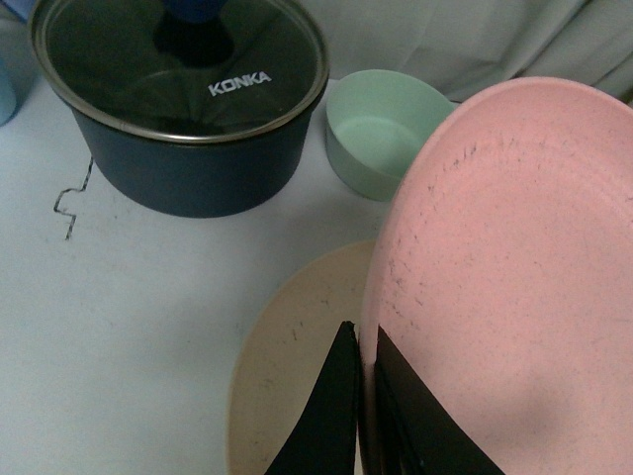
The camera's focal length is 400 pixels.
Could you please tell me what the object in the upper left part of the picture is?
It is a dark blue cooking pot with a glass lid.

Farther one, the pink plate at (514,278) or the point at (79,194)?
The point at (79,194).

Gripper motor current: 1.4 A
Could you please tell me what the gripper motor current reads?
1.4 A

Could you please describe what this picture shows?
A dark gripper is holding a pink plate above a white surface, with a cream-coloured plate, a light green bowl and a dark blue lidded pot nearby.

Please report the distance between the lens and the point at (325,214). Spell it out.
Three hundred three millimetres.

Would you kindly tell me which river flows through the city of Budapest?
The Danube flows through Budapest.

